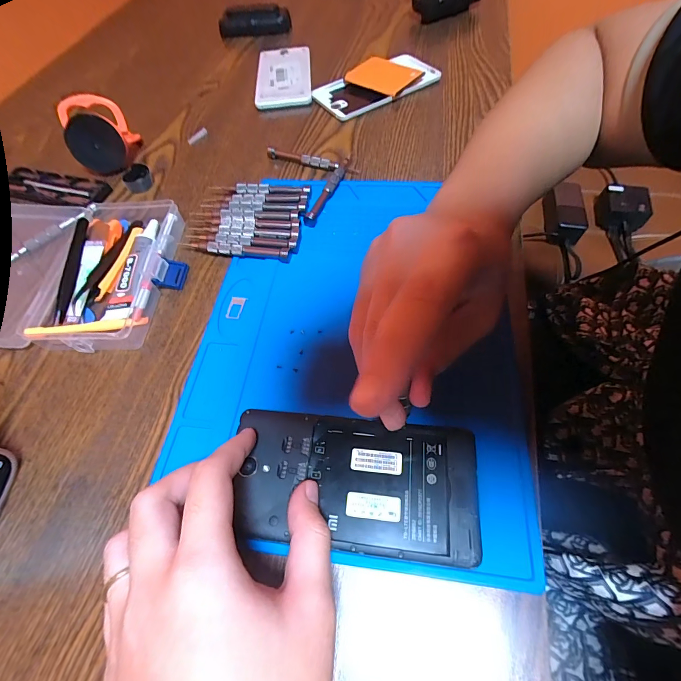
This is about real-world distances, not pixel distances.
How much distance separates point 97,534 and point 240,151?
388 millimetres

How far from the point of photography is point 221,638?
12.1 centimetres

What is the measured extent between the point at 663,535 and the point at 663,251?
0.650 metres

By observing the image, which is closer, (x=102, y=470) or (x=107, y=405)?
(x=102, y=470)

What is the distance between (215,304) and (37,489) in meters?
0.168

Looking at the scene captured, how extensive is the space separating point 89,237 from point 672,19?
46.9 cm

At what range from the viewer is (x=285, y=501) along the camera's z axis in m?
0.199

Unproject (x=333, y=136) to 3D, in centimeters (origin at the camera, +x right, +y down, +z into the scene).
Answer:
(-0.8, -23.8, 40.3)

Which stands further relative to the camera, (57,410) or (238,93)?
(238,93)

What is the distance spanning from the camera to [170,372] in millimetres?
258

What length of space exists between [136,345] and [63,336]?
0.172 ft

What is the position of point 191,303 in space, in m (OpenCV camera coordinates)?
(-0.124, -0.031, 0.288)

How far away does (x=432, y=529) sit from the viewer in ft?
0.620

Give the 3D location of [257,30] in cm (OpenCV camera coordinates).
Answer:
(-13.2, -49.4, 55.0)

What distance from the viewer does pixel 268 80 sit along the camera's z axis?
0.456m

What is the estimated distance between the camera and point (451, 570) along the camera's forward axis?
0.596 ft

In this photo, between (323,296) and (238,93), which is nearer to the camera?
(323,296)

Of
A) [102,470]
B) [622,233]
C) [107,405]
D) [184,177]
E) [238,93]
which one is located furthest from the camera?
[622,233]

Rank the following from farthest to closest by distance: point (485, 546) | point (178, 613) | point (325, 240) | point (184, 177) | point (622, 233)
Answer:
point (622, 233) > point (184, 177) > point (325, 240) > point (485, 546) > point (178, 613)

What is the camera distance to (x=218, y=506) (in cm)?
15.4

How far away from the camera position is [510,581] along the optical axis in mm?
179

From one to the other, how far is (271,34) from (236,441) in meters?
0.655

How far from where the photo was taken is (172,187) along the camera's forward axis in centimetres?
37.5
